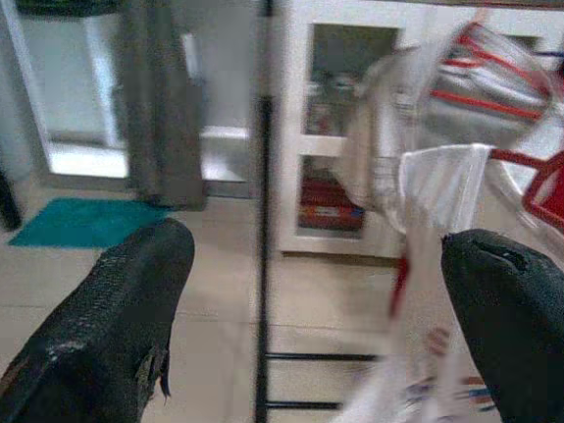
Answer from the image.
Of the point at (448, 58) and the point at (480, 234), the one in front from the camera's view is the point at (480, 234).
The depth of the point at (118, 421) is 68 mm.
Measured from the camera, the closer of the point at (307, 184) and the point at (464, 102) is the point at (464, 102).
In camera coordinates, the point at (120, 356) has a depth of 65 mm.
